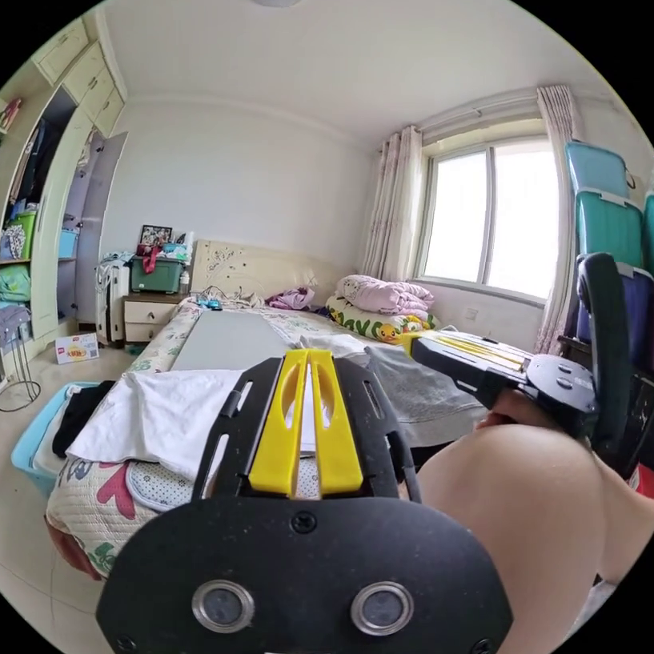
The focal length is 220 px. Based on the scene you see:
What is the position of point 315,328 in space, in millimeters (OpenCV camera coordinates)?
(-90, 11, 1792)

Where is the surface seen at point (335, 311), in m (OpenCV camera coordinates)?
(0.085, -0.163, 2.379)

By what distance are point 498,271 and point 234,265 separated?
2880 millimetres

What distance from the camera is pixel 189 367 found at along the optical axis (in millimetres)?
659

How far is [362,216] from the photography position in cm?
320.1

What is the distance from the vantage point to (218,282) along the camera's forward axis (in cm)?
244.6

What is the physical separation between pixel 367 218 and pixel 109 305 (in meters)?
3.420

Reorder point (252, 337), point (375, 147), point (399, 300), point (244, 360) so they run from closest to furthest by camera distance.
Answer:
point (244, 360)
point (252, 337)
point (399, 300)
point (375, 147)

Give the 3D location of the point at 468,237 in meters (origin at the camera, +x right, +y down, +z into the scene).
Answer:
(1.531, -0.979, 2.060)

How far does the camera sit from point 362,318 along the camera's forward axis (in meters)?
1.982

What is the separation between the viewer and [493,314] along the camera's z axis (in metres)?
1.642

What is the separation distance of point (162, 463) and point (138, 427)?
135mm

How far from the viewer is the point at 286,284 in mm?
2839

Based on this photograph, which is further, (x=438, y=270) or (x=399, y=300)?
(x=438, y=270)

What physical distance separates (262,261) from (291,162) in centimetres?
147.1

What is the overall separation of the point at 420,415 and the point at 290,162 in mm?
3279

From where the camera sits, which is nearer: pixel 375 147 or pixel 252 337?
pixel 252 337

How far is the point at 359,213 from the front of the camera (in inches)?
125.07

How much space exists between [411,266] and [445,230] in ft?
1.995

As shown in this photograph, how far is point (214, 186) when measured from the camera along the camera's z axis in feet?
7.442

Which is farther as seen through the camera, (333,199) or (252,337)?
(333,199)

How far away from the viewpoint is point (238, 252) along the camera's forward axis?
2538 millimetres

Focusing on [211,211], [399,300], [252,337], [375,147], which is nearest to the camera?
[252,337]
